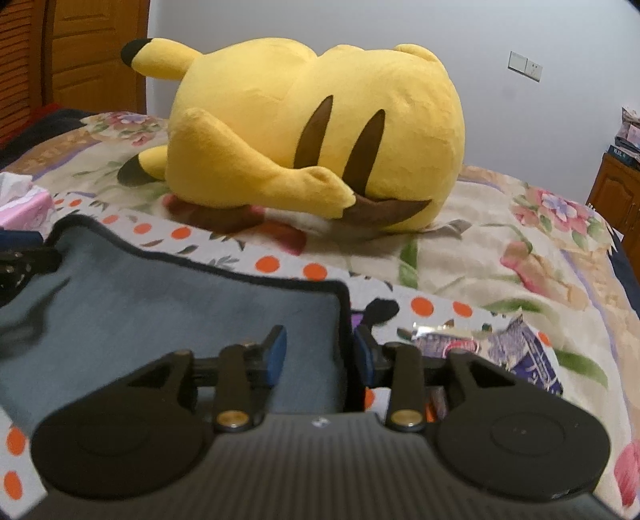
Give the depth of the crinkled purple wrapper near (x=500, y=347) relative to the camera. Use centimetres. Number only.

16.3

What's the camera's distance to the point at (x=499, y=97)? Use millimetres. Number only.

994

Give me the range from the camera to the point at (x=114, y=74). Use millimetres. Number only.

1044

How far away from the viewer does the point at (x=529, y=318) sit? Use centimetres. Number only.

25.7

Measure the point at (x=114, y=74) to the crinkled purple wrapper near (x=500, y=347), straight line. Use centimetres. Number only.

185.0

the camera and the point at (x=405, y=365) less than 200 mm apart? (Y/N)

Y

